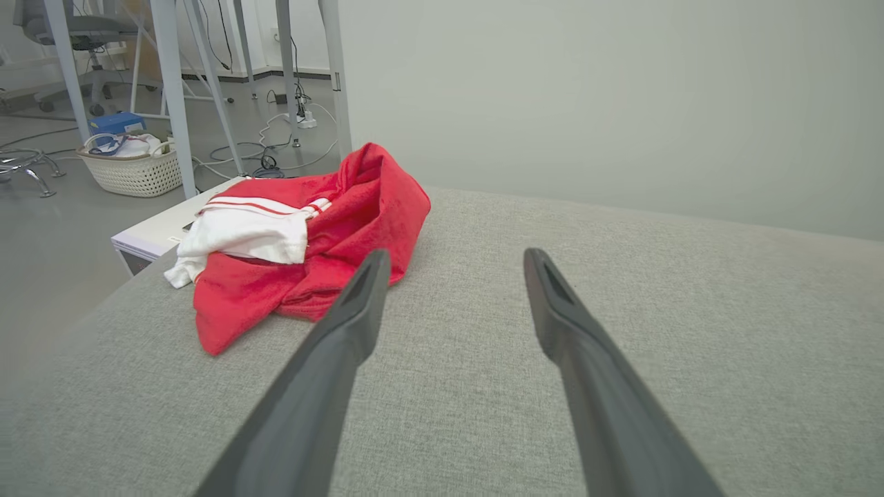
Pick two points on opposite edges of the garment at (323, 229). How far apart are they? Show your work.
Actual span ≈ 19.1 cm
Edge pixels: (194, 291), (418, 184)
Span in the image = √((418 − 194)² + (291 − 184)²) = 248 px
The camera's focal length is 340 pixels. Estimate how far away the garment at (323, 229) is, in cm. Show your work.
Distance from the camera = focal length × actual span ÷ span in the image = 340 × 19.1 ÷ 248 = 26.2 cm
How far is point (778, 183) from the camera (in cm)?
59.2
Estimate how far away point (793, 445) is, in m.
0.188
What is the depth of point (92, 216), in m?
1.028
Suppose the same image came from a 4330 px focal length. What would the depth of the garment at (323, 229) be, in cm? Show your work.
Distance from the camera = focal length × actual span ÷ span in the image = 4330 × 19.1 ÷ 248 = 333.5 cm
